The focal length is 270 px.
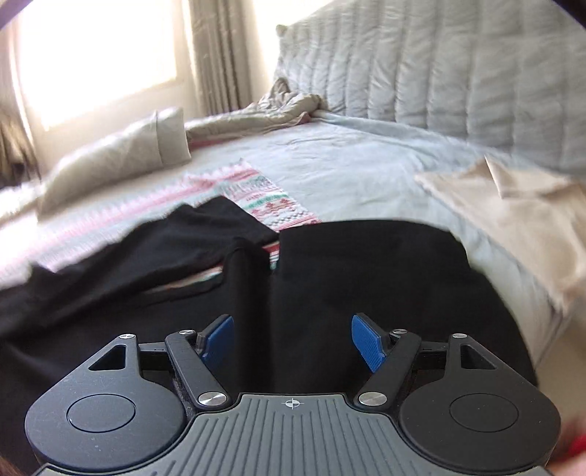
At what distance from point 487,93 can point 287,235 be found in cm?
64.4

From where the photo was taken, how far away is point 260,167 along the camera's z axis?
2.170 ft

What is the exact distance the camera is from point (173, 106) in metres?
2.100

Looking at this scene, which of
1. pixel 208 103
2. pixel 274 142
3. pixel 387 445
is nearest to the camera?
pixel 387 445

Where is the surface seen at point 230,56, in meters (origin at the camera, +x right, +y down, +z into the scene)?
(-0.607, -1.848, 2.010)

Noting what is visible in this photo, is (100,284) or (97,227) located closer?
(100,284)

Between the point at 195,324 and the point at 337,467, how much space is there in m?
0.242

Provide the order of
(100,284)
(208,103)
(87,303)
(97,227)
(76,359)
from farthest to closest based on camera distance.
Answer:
(208,103) > (97,227) > (100,284) > (87,303) > (76,359)

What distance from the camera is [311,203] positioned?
0.472m

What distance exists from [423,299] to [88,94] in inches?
117.17

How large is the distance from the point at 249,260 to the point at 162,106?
8.293ft

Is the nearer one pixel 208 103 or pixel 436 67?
pixel 436 67

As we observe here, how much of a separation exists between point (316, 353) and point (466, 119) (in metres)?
0.714

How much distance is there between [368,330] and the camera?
109 millimetres

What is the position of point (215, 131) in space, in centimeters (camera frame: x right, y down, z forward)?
(-34.1, -52.6, 105.3)

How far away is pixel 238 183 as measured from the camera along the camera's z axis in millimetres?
585

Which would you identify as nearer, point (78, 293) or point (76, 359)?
point (76, 359)

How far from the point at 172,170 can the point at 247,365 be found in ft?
2.531

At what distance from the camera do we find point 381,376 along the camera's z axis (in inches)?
2.60

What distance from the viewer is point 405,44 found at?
25.42 inches

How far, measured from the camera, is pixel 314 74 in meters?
1.129

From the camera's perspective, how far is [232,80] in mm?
2141

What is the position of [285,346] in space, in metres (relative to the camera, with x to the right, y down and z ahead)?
(-0.008, 0.072, 0.206)
